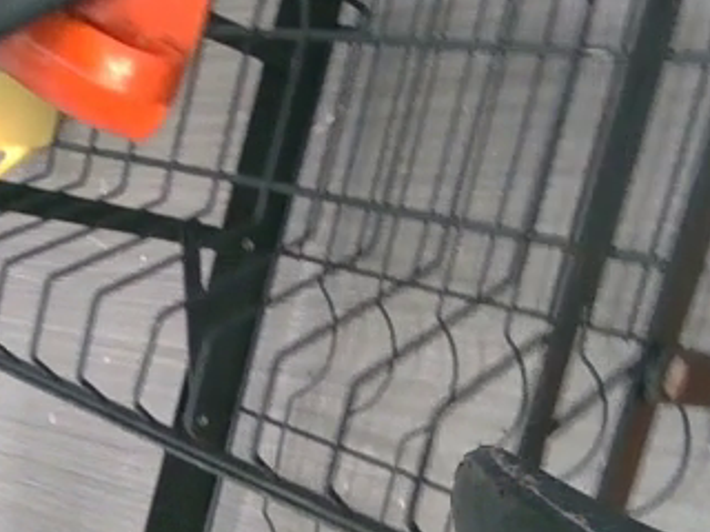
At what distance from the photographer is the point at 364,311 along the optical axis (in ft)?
1.62

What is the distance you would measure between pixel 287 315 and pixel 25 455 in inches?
10.56

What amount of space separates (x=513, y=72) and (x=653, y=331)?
0.31 meters

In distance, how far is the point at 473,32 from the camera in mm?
498

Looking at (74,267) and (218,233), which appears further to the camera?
(74,267)

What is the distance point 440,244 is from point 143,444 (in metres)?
0.25

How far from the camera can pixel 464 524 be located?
148mm

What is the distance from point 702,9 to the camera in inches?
17.44

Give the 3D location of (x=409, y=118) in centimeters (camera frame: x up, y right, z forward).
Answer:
(7.4, 2.5, 50.6)

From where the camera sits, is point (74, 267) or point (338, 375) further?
point (74, 267)

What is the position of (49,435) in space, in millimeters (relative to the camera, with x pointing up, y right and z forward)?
(-120, -215, 650)

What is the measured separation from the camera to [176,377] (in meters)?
0.59

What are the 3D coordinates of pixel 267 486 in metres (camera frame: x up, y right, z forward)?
(-0.055, -0.022, 0.235)

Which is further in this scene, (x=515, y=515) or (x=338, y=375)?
(x=338, y=375)

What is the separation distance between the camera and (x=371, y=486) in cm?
48.0

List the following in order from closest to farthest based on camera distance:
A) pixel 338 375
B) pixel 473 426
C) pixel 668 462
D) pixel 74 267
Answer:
pixel 668 462 < pixel 473 426 < pixel 338 375 < pixel 74 267

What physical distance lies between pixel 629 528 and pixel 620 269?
0.34 m

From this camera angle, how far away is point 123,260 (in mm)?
630

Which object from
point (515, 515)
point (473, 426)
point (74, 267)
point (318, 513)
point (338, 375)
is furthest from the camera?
point (74, 267)

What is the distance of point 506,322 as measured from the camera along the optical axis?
449 millimetres

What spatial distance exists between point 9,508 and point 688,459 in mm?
476

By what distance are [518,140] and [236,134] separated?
18.4 cm

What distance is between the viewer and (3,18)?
0.708 feet
